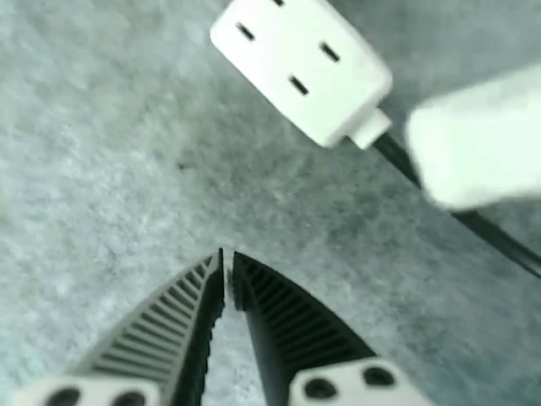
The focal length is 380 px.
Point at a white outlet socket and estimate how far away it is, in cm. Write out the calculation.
Pixel: (300, 68)
Edges: (273, 105), (352, 26)
Size in the image = √((352 − 273)² + (105 − 26)²) = 112 px
Real size ≈ 2.9 cm
Depth = focal length × real size ÷ size in the image = 380 × 2.9 ÷ 112 = 9.8 cm
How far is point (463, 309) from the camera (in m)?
0.13
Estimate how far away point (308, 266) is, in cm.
13.6
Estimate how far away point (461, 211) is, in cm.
12.1
